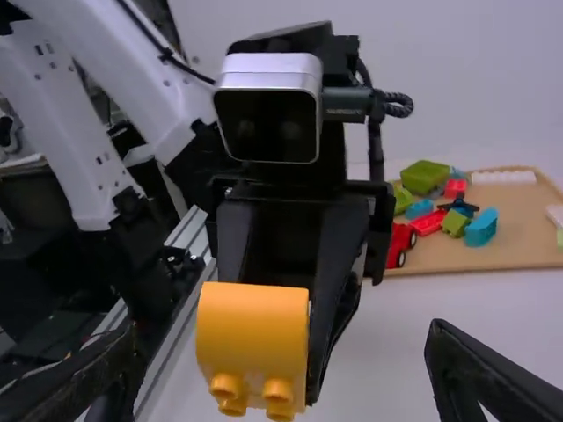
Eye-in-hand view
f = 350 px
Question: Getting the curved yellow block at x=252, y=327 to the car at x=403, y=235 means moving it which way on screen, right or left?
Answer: right

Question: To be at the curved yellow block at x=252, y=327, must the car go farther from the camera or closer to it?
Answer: closer

